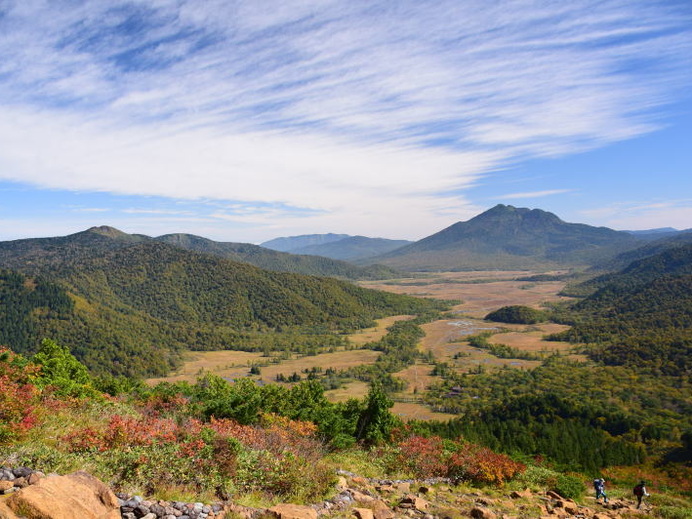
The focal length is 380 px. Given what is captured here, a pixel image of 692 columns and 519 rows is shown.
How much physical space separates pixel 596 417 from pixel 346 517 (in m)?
72.5

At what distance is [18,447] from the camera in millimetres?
10693

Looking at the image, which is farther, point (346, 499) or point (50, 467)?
point (346, 499)

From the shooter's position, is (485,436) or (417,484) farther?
(485,436)

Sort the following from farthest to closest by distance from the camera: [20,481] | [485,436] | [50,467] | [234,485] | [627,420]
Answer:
[627,420]
[485,436]
[234,485]
[50,467]
[20,481]

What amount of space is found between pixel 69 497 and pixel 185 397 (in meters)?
27.1

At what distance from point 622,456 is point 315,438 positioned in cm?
4621

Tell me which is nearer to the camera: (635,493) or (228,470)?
(228,470)

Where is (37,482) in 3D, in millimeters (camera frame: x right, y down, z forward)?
(-6576, 4772, 8199)

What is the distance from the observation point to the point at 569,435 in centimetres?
5538

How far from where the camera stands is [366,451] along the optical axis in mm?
26080

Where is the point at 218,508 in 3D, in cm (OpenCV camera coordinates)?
(-334, 654, 1003)

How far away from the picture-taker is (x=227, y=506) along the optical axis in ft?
33.4

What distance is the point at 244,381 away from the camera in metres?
37.6

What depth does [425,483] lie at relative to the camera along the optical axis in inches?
724

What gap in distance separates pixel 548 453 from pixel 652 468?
1281 centimetres

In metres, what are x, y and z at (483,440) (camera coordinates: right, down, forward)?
(17.36, 22.90, 48.20)

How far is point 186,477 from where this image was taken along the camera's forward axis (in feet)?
37.0

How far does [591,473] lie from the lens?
105ft

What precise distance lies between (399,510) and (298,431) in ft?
41.1

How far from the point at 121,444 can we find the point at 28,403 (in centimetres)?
422

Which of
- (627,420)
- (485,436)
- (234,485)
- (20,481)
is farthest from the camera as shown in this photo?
(627,420)

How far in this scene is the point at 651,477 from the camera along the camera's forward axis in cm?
4001
